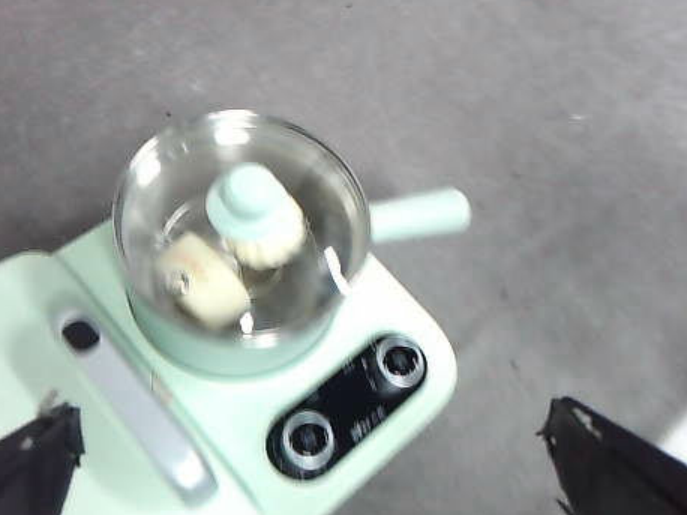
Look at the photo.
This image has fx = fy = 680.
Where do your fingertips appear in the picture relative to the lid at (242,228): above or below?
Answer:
below
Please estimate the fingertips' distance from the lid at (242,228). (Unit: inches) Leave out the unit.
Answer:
10.8
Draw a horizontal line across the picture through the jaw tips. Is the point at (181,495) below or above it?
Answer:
below
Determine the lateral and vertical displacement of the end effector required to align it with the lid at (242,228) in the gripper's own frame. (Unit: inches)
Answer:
1.7 left; 1.9 down
